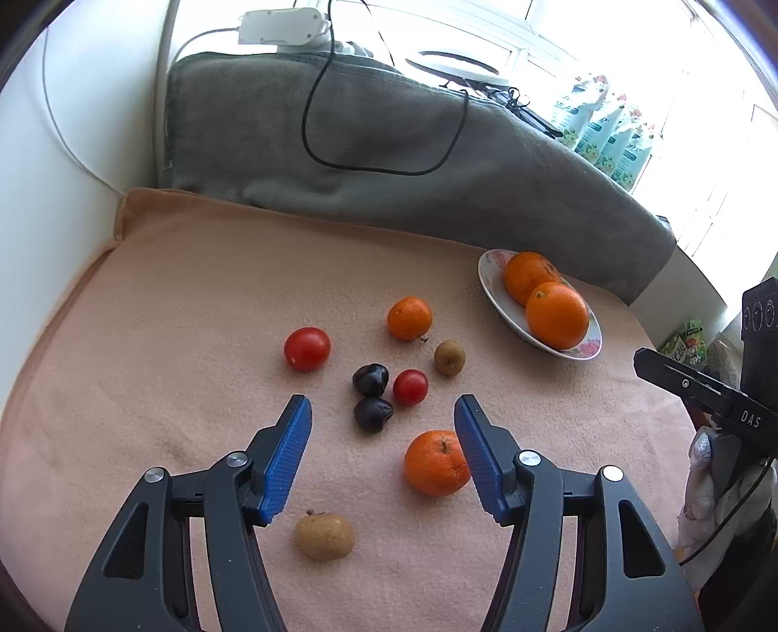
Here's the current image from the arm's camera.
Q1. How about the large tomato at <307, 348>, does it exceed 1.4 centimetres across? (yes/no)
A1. yes

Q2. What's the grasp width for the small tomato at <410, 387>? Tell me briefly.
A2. The small tomato at <410, 387> is approximately 2.5 centimetres in width.

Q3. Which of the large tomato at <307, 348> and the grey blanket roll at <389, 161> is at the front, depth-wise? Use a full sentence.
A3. Between the grey blanket roll at <389, 161> and the large tomato at <307, 348>, the nearer to the camera turns out to be the large tomato.

